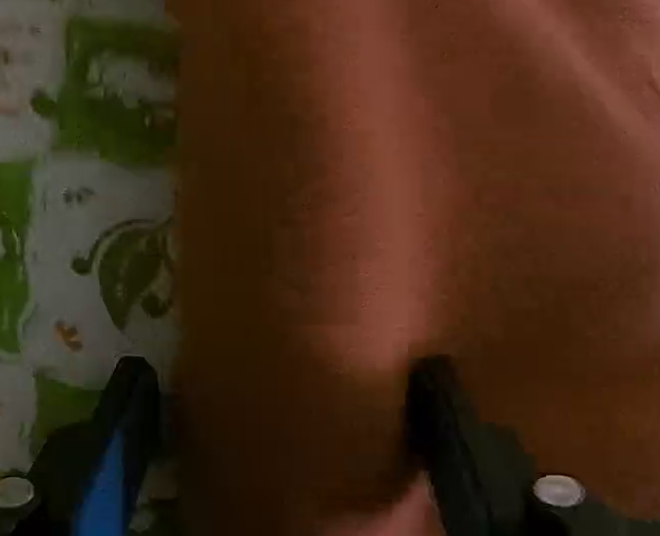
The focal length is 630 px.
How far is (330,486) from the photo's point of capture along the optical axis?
0.11m

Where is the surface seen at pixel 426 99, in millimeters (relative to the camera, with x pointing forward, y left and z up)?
(142, -23, 39)

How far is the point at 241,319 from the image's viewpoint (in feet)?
0.38

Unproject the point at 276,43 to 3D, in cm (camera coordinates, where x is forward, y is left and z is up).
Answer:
(12.3, 1.1, 4.6)

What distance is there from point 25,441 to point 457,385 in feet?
0.27

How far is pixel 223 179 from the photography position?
0.12m

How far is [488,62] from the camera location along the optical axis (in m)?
0.15

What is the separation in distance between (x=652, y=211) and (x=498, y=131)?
55 millimetres

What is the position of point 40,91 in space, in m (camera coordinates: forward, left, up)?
(0.139, 0.072, 0.043)

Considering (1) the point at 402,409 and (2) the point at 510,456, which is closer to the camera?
(2) the point at 510,456

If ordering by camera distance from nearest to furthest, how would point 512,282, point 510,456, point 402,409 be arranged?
1. point 510,456
2. point 402,409
3. point 512,282

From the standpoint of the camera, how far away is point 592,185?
15.5 centimetres

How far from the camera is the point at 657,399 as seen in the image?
159mm

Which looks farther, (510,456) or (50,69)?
(50,69)

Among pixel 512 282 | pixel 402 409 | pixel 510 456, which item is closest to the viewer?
pixel 510 456

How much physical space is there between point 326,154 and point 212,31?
0.128 feet

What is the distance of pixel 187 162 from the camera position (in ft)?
0.42

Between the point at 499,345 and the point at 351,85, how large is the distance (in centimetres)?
6.7

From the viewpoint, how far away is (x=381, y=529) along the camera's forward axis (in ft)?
0.37

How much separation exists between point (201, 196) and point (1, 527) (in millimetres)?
76

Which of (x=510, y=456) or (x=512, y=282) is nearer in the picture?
(x=510, y=456)

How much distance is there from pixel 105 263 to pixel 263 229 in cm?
4.1

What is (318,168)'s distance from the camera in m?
0.12
